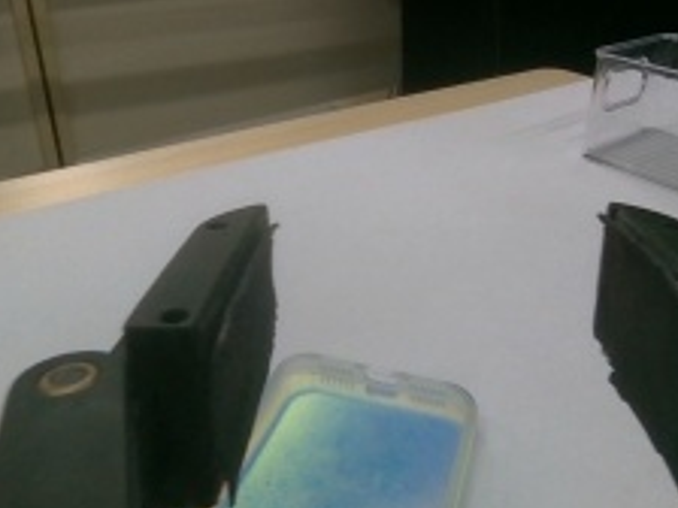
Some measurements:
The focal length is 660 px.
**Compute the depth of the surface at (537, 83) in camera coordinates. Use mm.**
~656 mm.

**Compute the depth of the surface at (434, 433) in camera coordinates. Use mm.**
~227 mm.

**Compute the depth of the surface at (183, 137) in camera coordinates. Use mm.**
~1642 mm.

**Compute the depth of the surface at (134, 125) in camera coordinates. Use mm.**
~1552 mm.

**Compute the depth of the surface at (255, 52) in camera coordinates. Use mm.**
~1657 mm.

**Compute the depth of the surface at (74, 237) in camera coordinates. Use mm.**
~341 mm.

